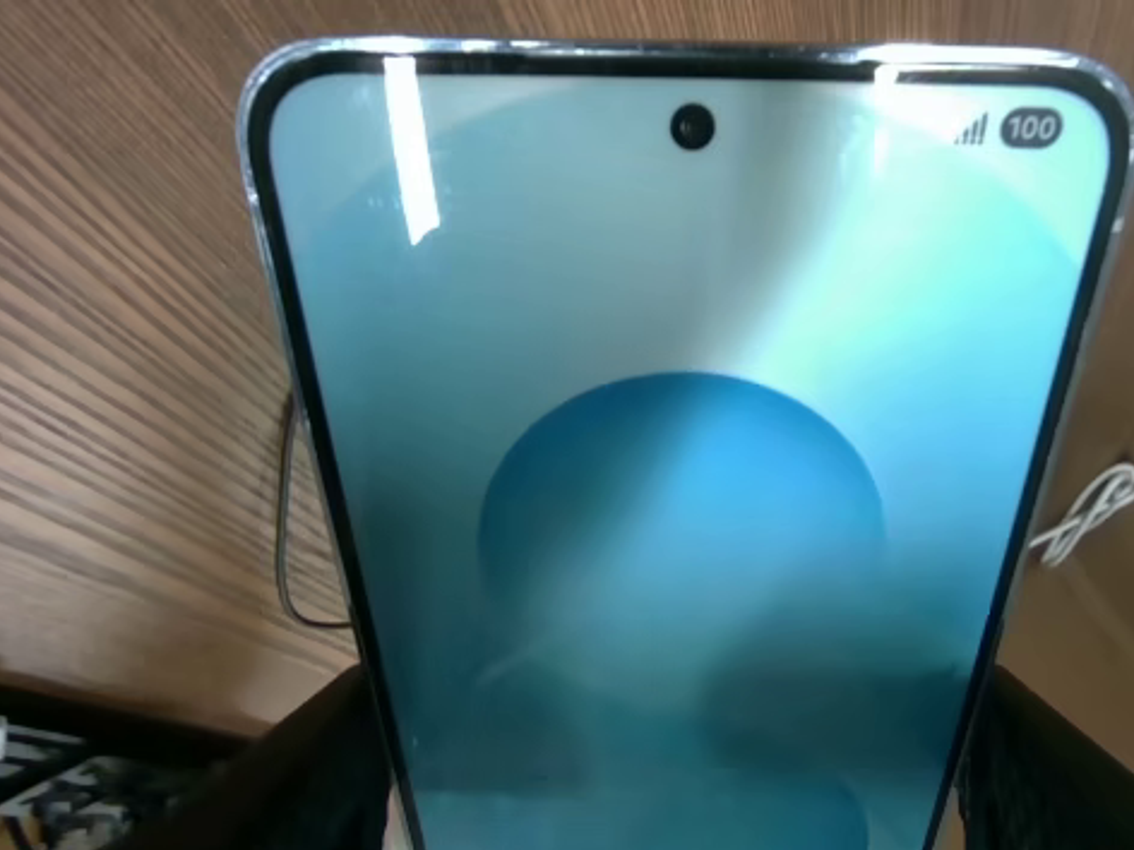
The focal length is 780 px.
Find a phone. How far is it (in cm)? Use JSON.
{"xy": [685, 277], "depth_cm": 6.5}
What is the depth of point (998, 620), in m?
0.081
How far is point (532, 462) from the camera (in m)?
0.072
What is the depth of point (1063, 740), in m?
0.073
